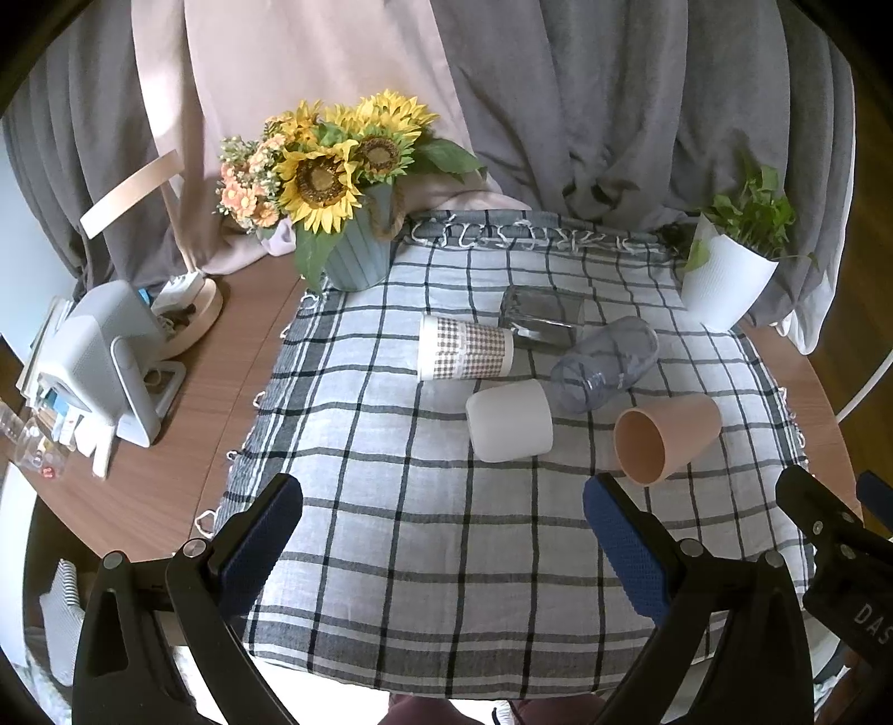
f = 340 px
Would pushing the tan paper cup at (680,434) toward the white cup at (509,419) send it rightward in this image? no
Would it be false to say the tan paper cup at (680,434) is to the right of the patterned paper cup at (454,348) from the camera's view? no
